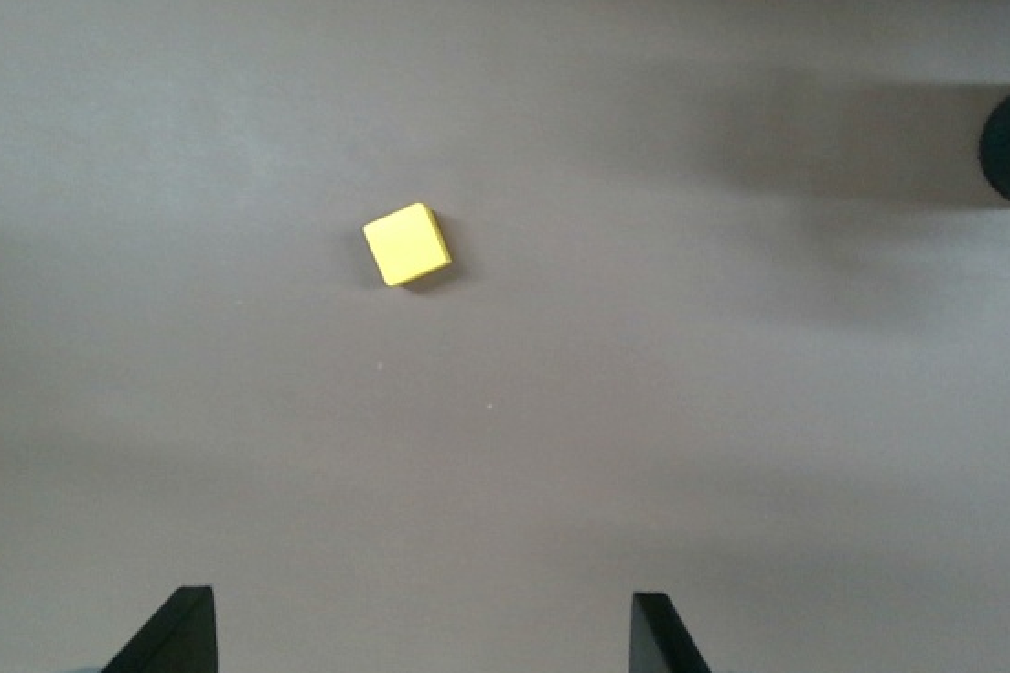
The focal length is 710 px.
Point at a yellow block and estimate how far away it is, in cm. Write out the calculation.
Position in the image: (405, 238)
Edge pixels: (376, 257), (440, 230)
Span in the image = √((440 - 376)² + (257 - 230)²) = 69 px
Actual span ≈ 5.3 cm
Distance from the camera = focal length × actual span / span in the image = 710 × 5.3 / 69 = 54.5 cm
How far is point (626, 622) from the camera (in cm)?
61.1
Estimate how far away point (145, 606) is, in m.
0.633
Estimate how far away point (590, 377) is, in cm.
58.7
